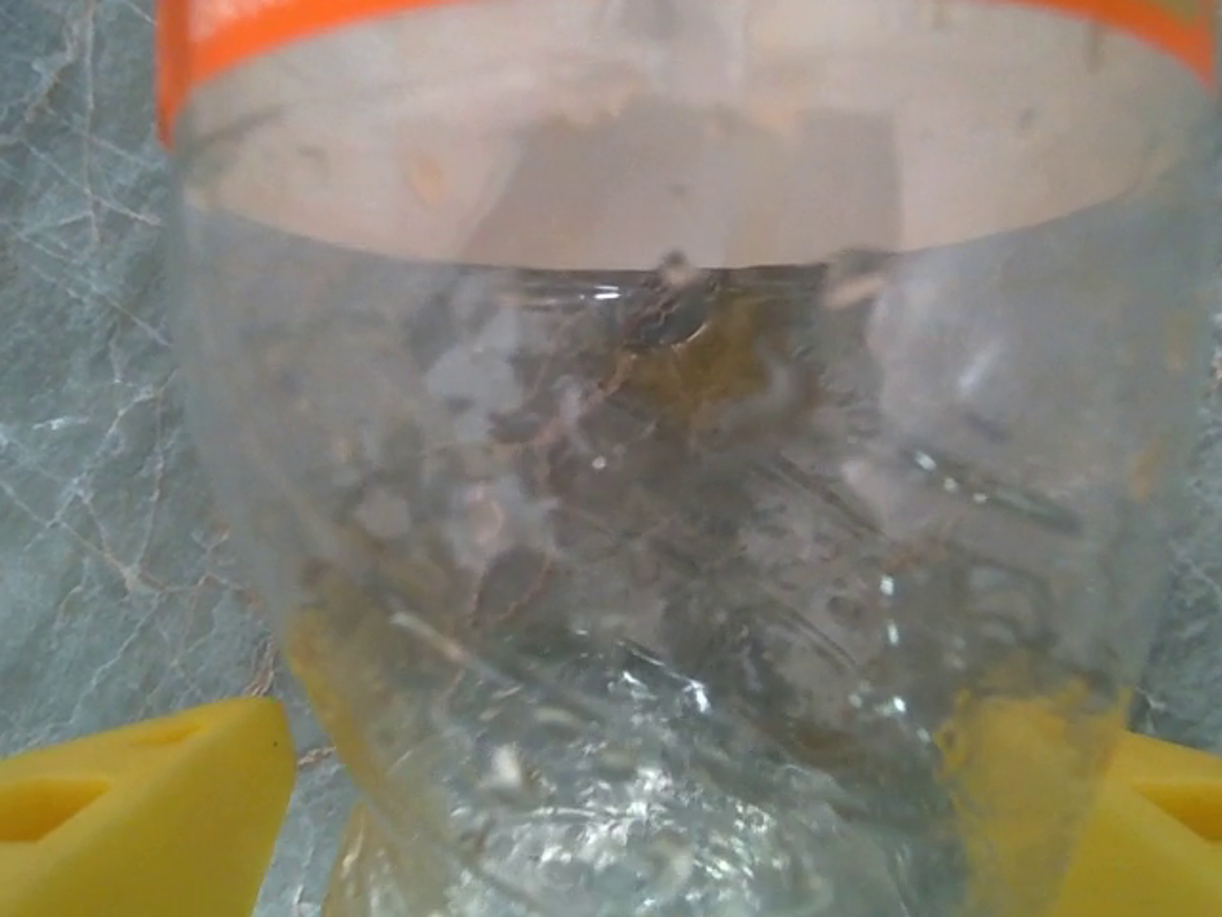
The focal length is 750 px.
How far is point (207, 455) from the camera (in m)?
0.105
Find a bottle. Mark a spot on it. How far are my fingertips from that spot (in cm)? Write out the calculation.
Where the fingertips would meet: at (621, 733), depth ≈ 9.3 cm
Bottle: at (694, 381), depth ≈ 9.7 cm
Forward = object depth - fingertip depth = 9.7 - 9.3 = 0.4 cm
Right of the fingertips ≈ 0.9 cm
Down from the fingertips ≈ -4.4 cm
Straight-line distance = sqrt(forward^2 + right^2 + down^2) = sqrt(0.4^2 + 0.9^2 + (-4.4)^2) = 4.5 cm
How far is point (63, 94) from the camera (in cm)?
10.2
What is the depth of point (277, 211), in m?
0.107
